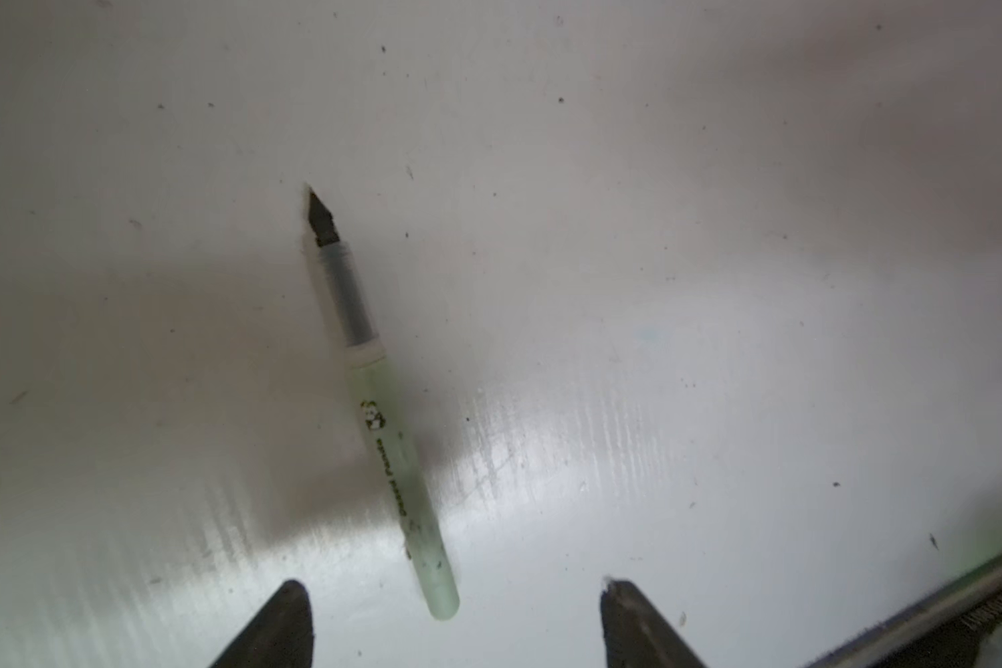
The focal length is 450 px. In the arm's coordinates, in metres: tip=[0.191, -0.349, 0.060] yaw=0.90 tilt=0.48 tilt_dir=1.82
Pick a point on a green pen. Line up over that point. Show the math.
Green pen: pixel (374, 391)
Spot straight below the gripper: (409, 512)
Offset right in the picture ≈ -0.010 m
Offset up in the picture ≈ 0.037 m
Picture right, in the arm's axes = (cos(yaw), sin(yaw)) = (cos(0.90), sin(0.90)) = (0.622, 0.783)
Picture up, in the arm's axes = (-sin(yaw), cos(yaw)) = (-0.783, 0.622)
Move = offset right × picture right + offset up × picture up = -0.010 × (0.622, 0.783) + 0.037 × (-0.783, 0.622) = (-0.035, 0.015) m
Target = tip + move = (0.191, -0.349) + (-0.035, 0.015) = (0.156, -0.334) m
Length of the move = √((-0.035)² + 0.015²) = 0.038 m
Lined up before the move (within 0.02 m)? 0.038 ≥ 0.02, so no
